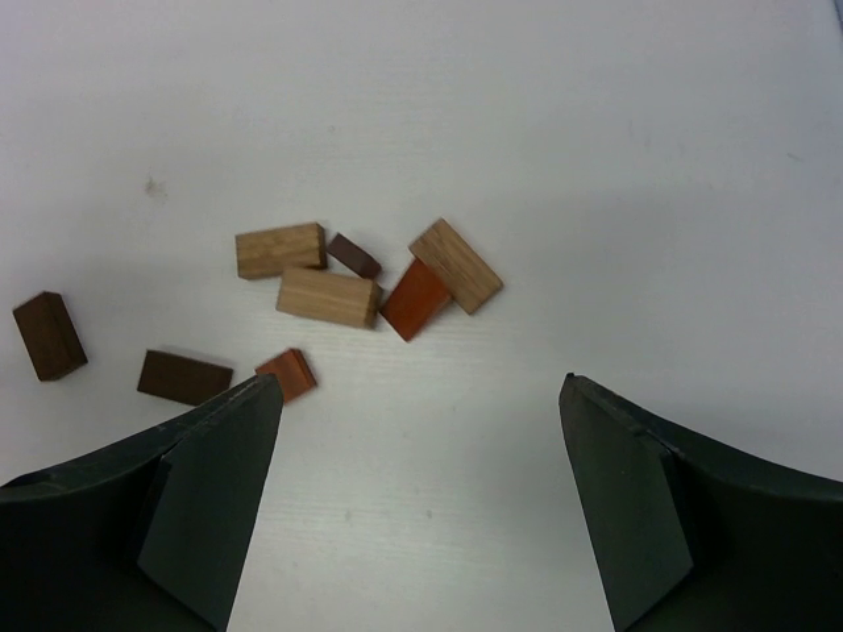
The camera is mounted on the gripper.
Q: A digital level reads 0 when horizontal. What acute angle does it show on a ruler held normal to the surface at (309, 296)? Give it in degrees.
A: 90
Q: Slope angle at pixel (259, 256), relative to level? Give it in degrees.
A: 1
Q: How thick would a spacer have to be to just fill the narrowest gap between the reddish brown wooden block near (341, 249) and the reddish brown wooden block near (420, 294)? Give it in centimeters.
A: 1.7
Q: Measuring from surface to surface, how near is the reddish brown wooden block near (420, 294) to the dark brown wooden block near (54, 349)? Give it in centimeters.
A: 21.8
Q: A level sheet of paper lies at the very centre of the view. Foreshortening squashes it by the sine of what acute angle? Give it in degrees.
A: 80
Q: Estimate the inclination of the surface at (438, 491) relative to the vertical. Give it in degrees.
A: 90
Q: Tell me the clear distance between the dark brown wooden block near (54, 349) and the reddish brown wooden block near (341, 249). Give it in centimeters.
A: 19.7
